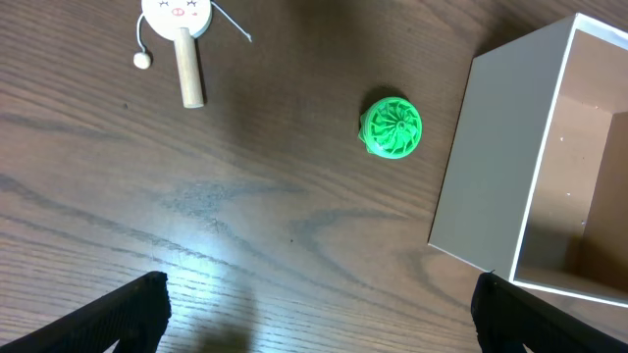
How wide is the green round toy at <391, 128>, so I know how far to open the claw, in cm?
Approximately 5.3 cm.
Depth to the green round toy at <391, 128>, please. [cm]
26.4 cm or so.
